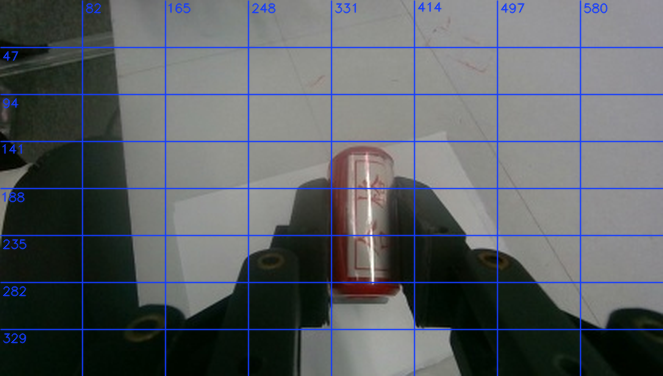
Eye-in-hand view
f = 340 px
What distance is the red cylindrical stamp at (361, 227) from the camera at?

That's 8.9 cm.

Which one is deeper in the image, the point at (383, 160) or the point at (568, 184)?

The point at (568, 184), I'd say.

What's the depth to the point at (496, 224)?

About 17.6 cm from the camera.

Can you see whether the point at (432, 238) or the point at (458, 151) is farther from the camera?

That would be the point at (458, 151).

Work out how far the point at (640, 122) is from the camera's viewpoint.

Close to 20.7 cm.

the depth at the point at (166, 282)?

It's about 15.8 cm away.

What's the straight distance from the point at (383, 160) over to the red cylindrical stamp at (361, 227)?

Straight line: 2.1 cm.

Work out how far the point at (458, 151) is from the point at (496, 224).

4.6 cm

